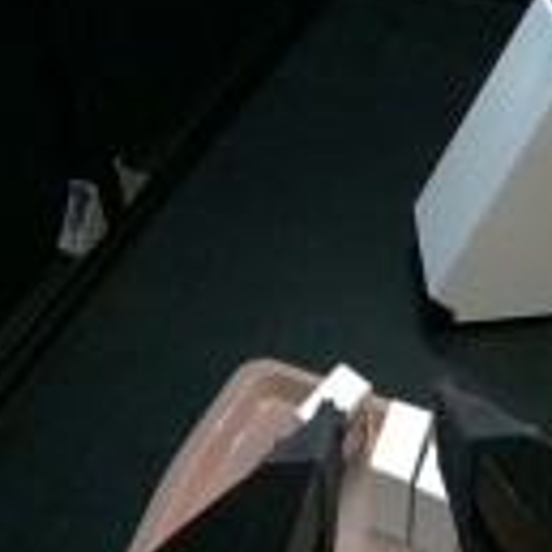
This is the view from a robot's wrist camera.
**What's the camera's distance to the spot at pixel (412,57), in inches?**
24.9 in

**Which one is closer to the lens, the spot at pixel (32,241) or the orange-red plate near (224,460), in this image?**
The orange-red plate near (224,460)

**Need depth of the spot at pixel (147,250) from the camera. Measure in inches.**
19.8 in

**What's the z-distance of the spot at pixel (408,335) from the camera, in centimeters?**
41.9 cm

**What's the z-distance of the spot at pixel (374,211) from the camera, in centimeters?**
49.9 cm

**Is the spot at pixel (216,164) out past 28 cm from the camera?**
Yes

